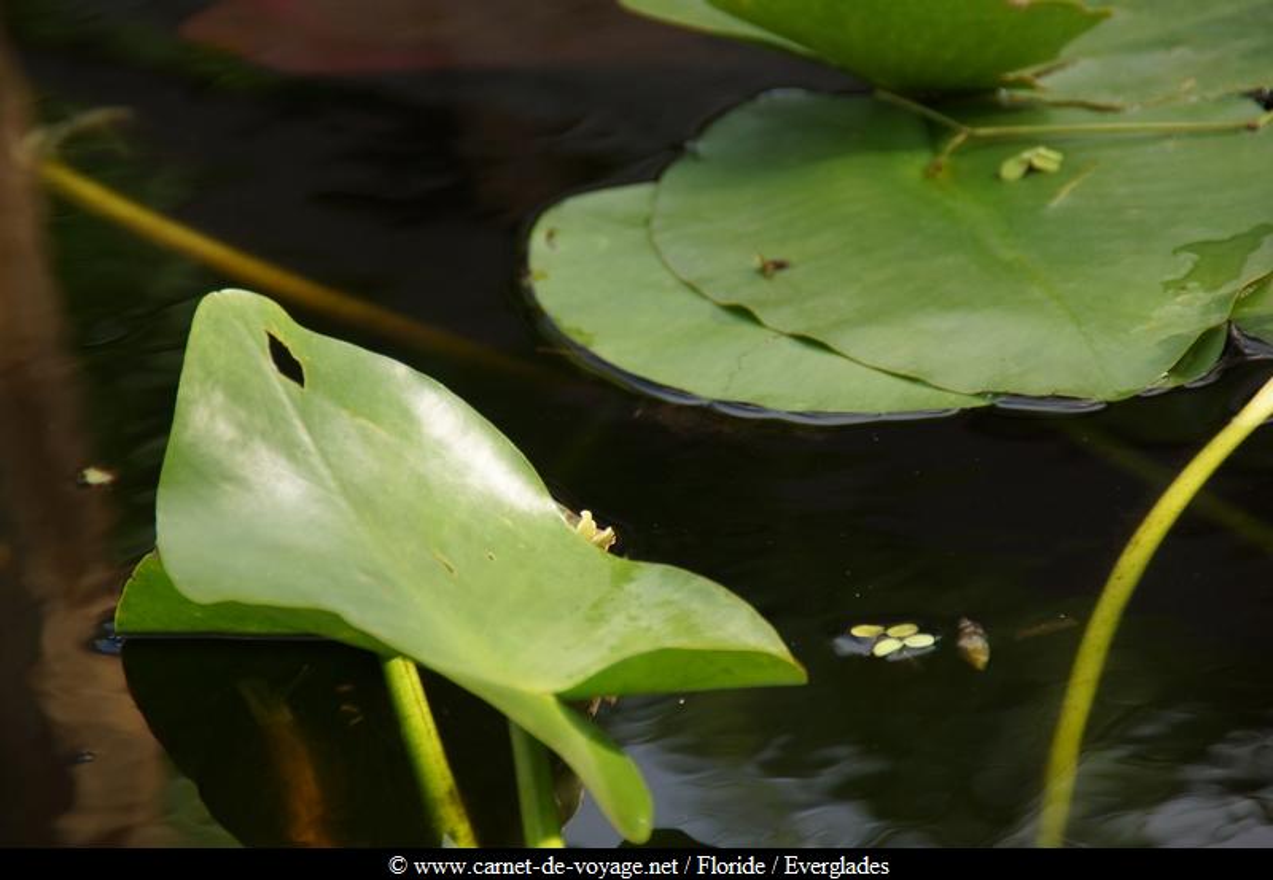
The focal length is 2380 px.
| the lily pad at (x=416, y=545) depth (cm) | 72.8 |
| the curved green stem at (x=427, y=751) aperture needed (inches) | 0.4 |
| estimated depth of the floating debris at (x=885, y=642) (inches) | 31.2 |
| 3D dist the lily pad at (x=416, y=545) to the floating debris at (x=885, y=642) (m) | 0.167 |
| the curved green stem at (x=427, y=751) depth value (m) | 0.746 |
